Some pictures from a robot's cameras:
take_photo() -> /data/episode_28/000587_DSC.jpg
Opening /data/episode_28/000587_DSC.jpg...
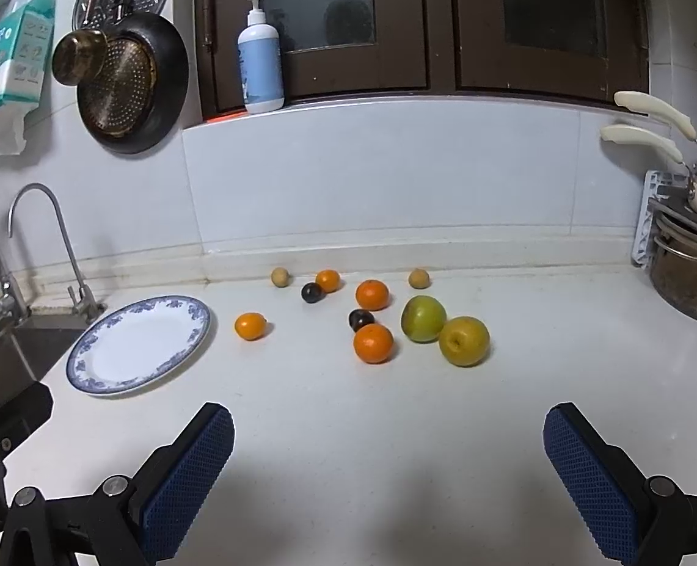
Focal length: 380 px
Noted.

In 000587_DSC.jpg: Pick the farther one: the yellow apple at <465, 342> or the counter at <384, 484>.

The farther one is the yellow apple.

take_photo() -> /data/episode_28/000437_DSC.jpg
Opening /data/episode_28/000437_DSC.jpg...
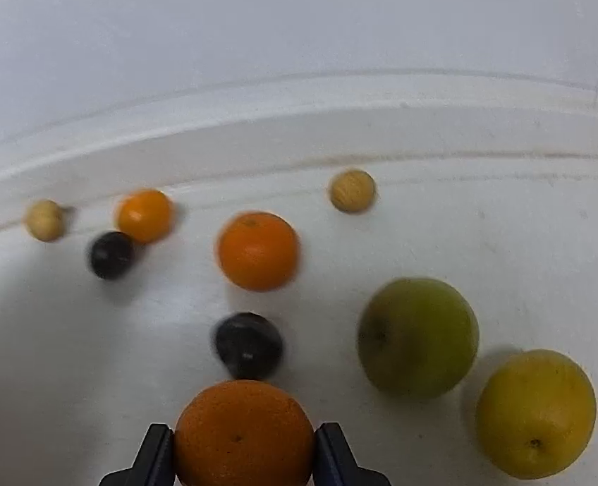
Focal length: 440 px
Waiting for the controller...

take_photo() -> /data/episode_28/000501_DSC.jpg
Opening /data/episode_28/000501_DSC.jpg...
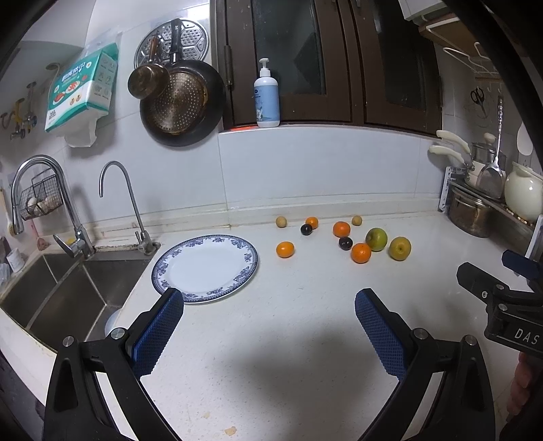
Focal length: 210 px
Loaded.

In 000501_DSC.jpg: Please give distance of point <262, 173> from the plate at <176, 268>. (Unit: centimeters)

Roughly 30.3 centimeters in a straight line.

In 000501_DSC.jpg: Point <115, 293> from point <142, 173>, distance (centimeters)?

Around 38.8 centimeters.

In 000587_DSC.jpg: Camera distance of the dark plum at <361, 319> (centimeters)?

I'd estimate 41.1 centimeters.

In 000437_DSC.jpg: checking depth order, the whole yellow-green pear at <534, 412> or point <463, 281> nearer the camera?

The whole yellow-green pear at <534, 412> is the nearer one.

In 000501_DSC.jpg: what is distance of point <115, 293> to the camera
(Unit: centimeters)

Somewhere near 51.9 centimeters.

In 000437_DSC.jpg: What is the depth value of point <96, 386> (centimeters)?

17.7 centimeters, roughly.

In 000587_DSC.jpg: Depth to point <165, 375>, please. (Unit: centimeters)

The camera is 38.2 centimeters from point <165, 375>.

